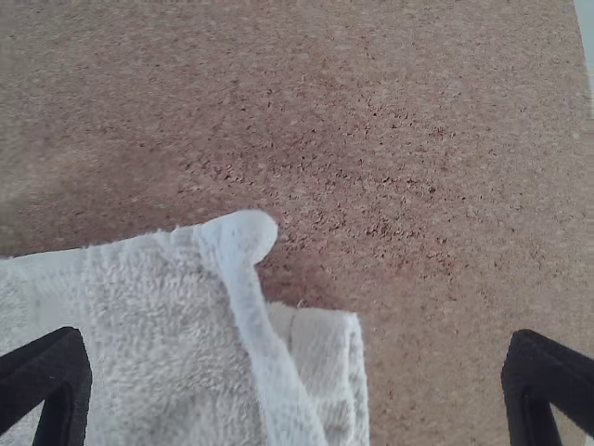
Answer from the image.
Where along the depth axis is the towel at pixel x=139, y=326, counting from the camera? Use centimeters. I'd estimate 13 centimeters.
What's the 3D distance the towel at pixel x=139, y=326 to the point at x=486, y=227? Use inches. Close to 4 inches.
